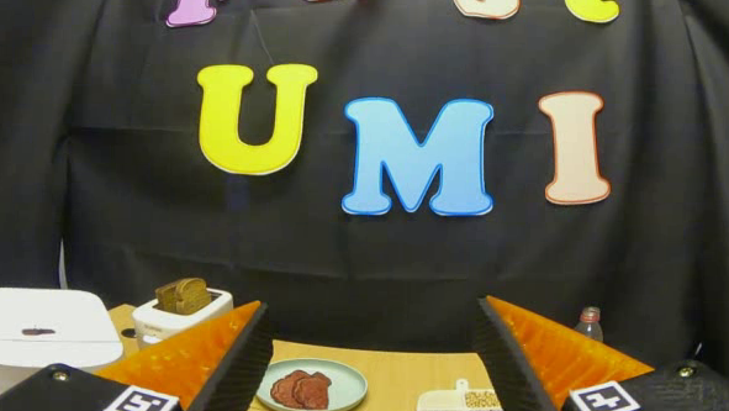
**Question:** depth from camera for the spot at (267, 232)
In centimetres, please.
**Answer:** 96.2 centimetres

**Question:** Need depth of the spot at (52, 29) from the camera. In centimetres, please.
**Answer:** 87.9 centimetres

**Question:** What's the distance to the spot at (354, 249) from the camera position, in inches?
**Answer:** 36.7 inches

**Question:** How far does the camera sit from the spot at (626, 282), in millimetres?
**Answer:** 796 millimetres

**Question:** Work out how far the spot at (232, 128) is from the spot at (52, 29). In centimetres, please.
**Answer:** 81.0 centimetres

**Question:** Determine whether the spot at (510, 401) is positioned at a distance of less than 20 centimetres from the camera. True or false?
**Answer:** true

